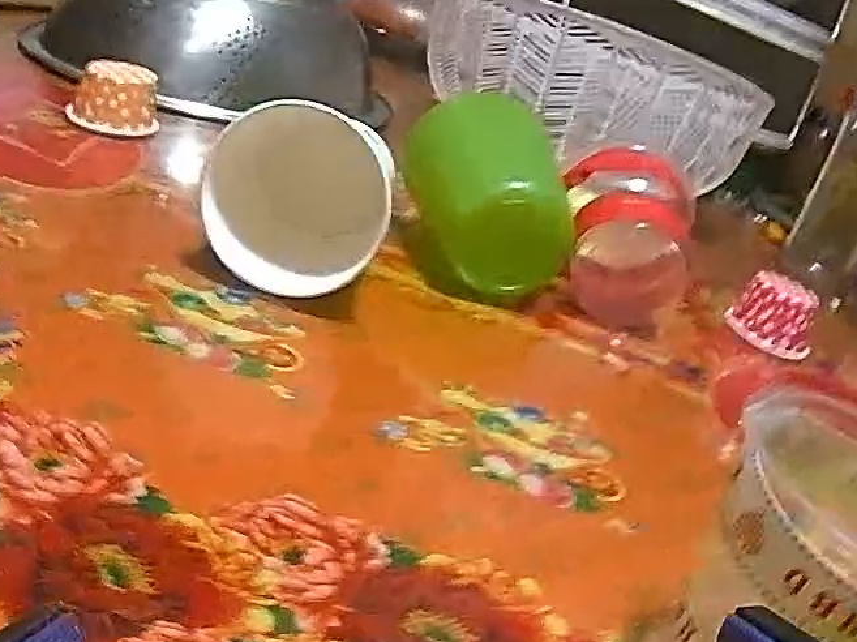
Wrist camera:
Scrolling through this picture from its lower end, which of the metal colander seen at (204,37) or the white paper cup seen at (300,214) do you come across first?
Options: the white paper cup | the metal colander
the white paper cup

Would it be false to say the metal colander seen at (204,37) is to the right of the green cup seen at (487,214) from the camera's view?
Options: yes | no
yes

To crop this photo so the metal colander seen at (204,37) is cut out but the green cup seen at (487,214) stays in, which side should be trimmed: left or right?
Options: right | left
left

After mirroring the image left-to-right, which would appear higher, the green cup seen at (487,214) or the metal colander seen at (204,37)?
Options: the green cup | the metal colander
the metal colander

